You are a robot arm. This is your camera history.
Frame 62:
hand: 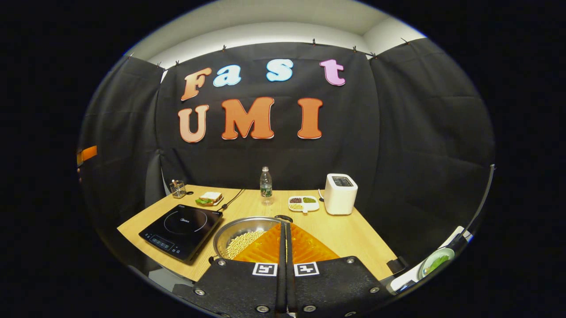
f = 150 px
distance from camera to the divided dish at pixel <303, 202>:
69 cm
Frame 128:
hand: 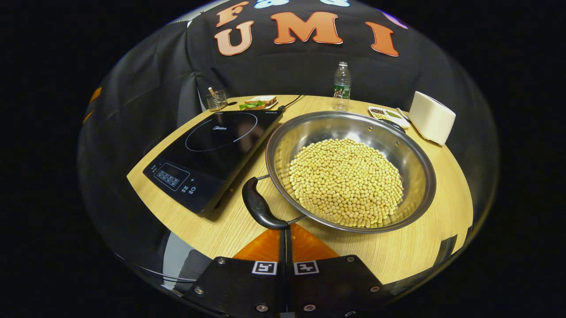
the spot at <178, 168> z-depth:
22 cm
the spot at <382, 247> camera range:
13 cm
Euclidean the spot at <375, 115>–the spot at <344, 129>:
24 cm
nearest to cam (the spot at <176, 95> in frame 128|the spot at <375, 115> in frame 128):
the spot at <375, 115> in frame 128
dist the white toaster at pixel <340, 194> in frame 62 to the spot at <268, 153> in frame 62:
57 cm
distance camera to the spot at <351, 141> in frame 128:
28 cm
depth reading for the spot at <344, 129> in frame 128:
28 cm
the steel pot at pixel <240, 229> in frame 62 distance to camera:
43 cm
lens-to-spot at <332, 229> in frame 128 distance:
17 cm
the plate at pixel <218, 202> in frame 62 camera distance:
67 cm
